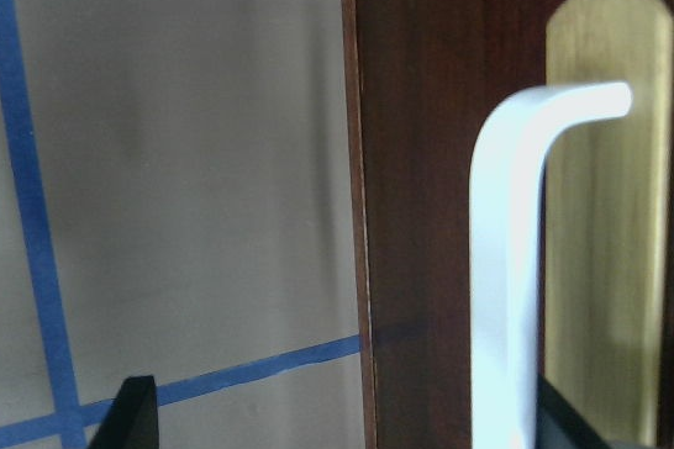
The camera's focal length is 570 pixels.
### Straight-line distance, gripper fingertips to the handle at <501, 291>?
5.8 centimeters

